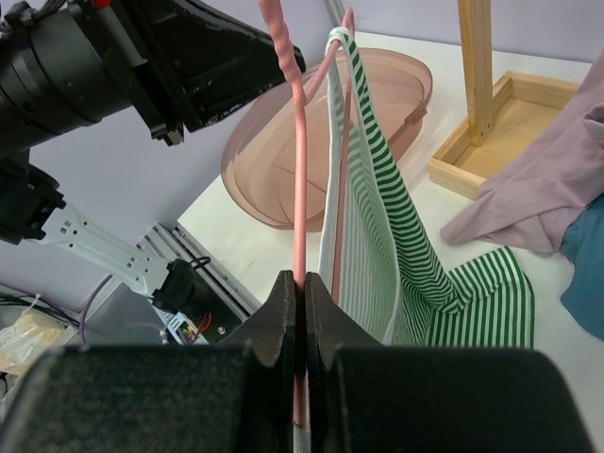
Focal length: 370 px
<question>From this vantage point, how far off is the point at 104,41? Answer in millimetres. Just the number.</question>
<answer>175</answer>
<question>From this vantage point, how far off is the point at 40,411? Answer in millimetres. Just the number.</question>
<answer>30</answer>
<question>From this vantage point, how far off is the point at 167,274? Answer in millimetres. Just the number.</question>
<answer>619</answer>
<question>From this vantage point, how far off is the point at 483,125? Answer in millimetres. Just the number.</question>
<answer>628</answer>
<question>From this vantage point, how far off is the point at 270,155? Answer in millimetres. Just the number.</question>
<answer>869</answer>
